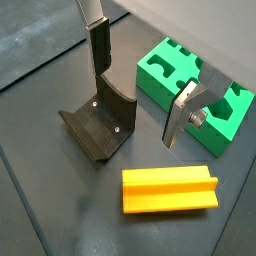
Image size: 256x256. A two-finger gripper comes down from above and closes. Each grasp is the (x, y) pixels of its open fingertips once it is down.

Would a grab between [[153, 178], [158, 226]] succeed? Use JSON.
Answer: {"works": true}

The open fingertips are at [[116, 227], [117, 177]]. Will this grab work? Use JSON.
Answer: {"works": false, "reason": "slips"}

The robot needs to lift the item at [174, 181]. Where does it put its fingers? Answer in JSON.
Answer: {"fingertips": [[165, 228], [179, 175]]}

